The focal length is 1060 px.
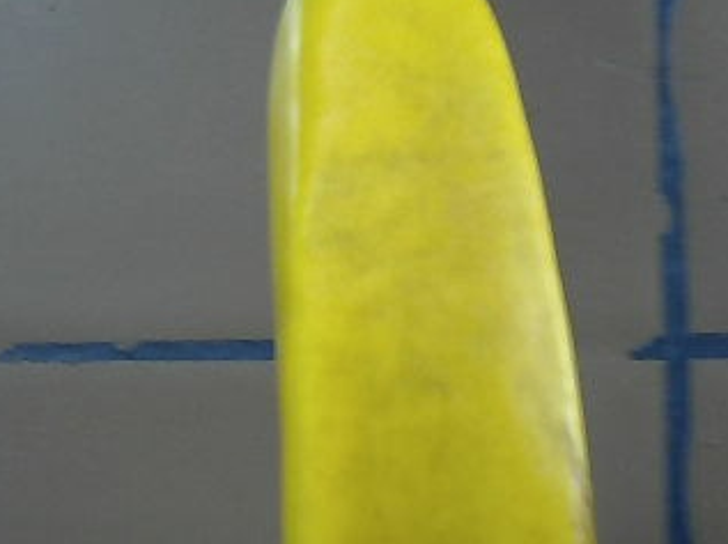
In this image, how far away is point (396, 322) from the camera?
117 millimetres

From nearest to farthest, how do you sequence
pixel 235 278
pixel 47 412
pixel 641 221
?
pixel 641 221
pixel 235 278
pixel 47 412

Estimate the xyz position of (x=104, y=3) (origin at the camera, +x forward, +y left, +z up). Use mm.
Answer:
(564, 137, 142)

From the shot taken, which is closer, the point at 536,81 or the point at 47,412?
the point at 536,81

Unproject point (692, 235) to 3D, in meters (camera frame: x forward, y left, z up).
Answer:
(0.421, -0.129, 0.014)

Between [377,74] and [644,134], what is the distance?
0.329 metres

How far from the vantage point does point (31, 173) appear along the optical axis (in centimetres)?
56.8

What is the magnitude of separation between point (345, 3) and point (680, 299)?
317mm

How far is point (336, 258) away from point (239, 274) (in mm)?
388

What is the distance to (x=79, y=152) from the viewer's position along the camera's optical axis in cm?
55.6

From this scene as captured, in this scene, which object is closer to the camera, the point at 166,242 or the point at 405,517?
the point at 405,517

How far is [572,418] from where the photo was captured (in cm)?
11.9

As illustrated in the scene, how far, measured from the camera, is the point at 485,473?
0.367 feet

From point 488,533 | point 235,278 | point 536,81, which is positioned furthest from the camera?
point 235,278

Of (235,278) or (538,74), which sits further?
(235,278)

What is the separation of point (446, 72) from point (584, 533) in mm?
56

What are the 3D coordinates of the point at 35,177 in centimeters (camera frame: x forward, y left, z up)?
(56.6, 17.6, 5.0)

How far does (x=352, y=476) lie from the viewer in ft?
0.376

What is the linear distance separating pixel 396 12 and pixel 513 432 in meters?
0.053

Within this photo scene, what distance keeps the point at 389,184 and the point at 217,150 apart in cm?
40.8

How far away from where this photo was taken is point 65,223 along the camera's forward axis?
553mm

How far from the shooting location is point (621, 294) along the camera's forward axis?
0.429 metres

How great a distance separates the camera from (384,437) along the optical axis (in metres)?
0.114
